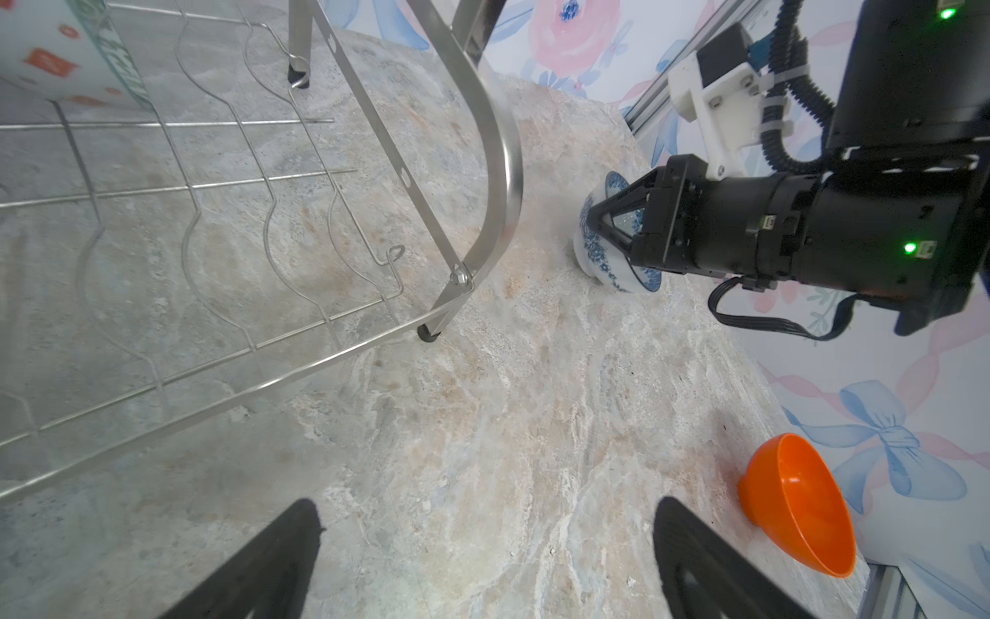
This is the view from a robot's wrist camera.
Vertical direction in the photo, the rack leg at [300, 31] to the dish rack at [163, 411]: down.
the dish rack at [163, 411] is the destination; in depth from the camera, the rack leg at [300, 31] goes closer
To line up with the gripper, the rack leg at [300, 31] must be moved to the right in this image.
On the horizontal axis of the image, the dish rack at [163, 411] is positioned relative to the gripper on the left.
